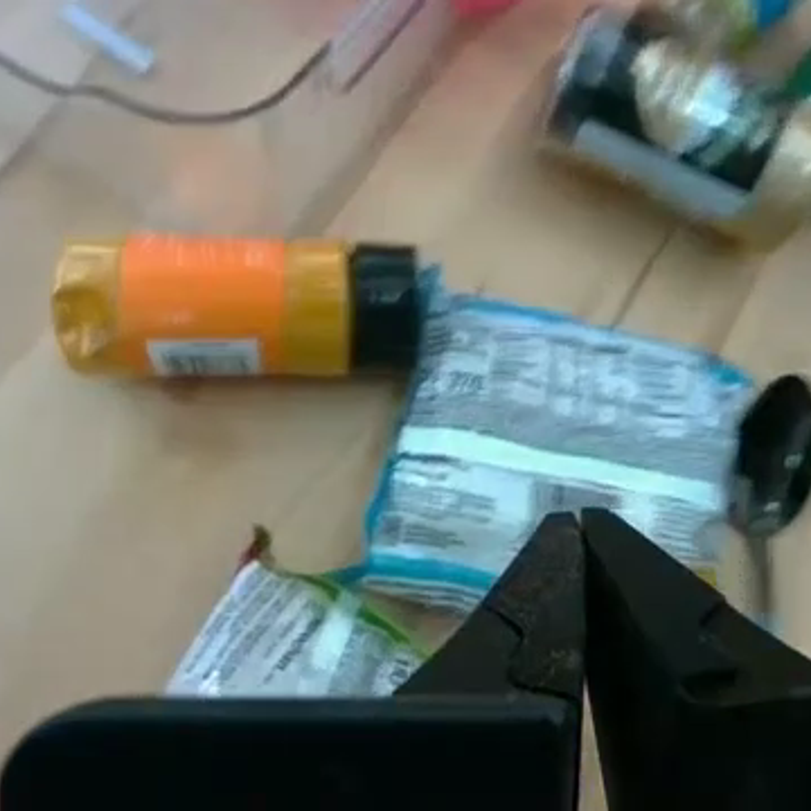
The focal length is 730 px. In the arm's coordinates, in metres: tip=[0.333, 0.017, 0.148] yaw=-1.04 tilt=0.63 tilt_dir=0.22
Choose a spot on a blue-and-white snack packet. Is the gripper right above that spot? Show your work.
Blue-and-white snack packet: at (546, 447)
Going straight down, the gripper lands at: (447, 572)
Gap right in the picture ≈ 0.032 m
Gap up in the picture ≈ 0.043 m
Picture right, in the arm's axes = (cos(yaw), sin(yaw)) = (cos(-1.04), sin(-1.04)) = (0.506, -0.862)
Picture up, in the arm's axes = (-sin(yaw), cos(yaw)) = (0.862, 0.506)
Move = gap right · picture right + gap up · picture up = 0.032 · (0.506, -0.862) + 0.043 · (0.862, 0.506) = (0.053, -0.006) m
Target = tip + move = (0.333, 0.017) + (0.053, -0.006) = (0.386, 0.011) m
Distance to move = √(0.053² + (-0.006)²) = 0.053 m
Lined up (within 0.02 m)? 0.053 ≥ 0.02, so no
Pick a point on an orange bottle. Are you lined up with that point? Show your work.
Orange bottle: at (230, 309)
Going straight down, the gripper lands at: (447, 572)
Gap right in the picture ≈ -0.073 m
Gap up in the picture ≈ 0.080 m
Picture right, in the arm's axes = (cos(yaw), sin(yaw)) = (cos(-1.04), sin(-1.04)) = (0.506, -0.862)
Picture up, in the arm's axes = (-sin(yaw), cos(yaw)) = (0.862, 0.506)
Move = gap right · picture right + gap up · picture up = -0.073 · (0.506, -0.862) + 0.080 · (0.862, 0.506) = (0.032, 0.103) m
Target = tip + move = (0.333, 0.017) + (0.032, 0.103) = (0.365, 0.120) m
Distance to move = √(0.032² + 0.103²) = 0.108 m
Lined up (within 0.02 m)? 0.108 ≥ 0.02, so no
